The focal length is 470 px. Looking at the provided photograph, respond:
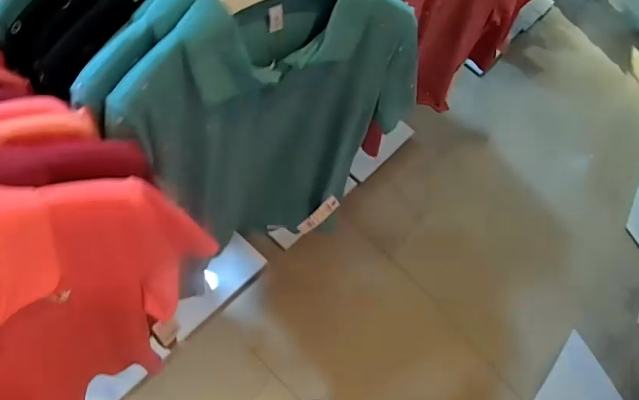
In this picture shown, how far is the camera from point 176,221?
426 mm

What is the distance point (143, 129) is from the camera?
430 millimetres

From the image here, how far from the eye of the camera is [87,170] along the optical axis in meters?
0.34

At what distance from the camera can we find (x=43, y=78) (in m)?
0.40

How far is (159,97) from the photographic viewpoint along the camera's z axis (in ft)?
1.37

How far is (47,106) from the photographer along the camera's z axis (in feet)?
1.21

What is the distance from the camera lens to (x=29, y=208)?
0.28 metres

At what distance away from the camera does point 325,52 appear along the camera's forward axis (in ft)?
1.73

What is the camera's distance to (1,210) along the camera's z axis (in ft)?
0.87
